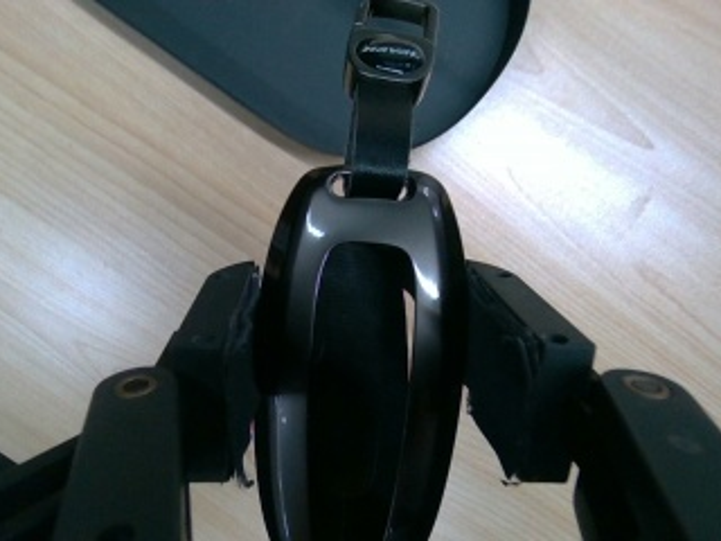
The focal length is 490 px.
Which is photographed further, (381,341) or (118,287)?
(118,287)

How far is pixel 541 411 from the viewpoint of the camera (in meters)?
0.074

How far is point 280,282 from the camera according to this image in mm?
85

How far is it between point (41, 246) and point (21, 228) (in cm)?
1.7

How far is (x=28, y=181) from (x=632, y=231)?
35.0cm

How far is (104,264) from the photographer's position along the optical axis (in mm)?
284

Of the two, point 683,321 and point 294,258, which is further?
point 683,321

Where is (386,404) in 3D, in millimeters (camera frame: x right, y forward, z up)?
(5, 89, -24)

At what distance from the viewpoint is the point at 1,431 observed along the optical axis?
11.97 inches

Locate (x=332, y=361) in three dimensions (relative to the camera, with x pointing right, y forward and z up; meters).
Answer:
(-0.005, 0.087, -0.016)

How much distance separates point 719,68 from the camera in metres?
0.268

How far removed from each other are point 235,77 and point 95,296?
15.6 cm

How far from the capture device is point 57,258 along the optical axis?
0.283m

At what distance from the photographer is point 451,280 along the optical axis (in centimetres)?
8.8

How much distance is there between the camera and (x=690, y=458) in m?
0.057

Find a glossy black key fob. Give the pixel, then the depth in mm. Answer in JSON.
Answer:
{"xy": [361, 339], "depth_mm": 87}

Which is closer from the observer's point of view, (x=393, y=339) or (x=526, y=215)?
(x=393, y=339)

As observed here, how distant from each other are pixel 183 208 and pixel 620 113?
0.245 meters
